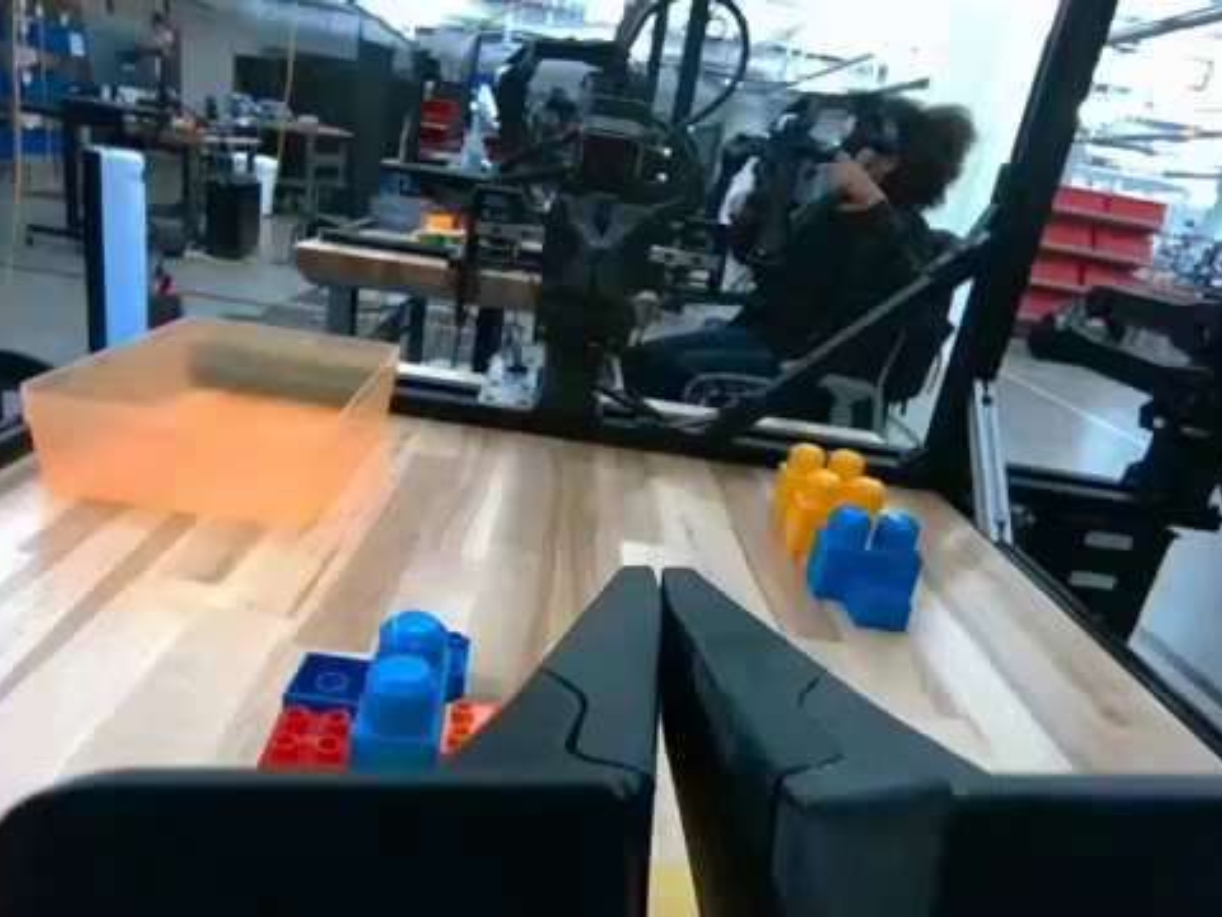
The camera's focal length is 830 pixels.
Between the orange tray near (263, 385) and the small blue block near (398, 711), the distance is 0.525 m.
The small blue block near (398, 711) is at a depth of 0.299 m.
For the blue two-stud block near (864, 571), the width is 0.065 m.
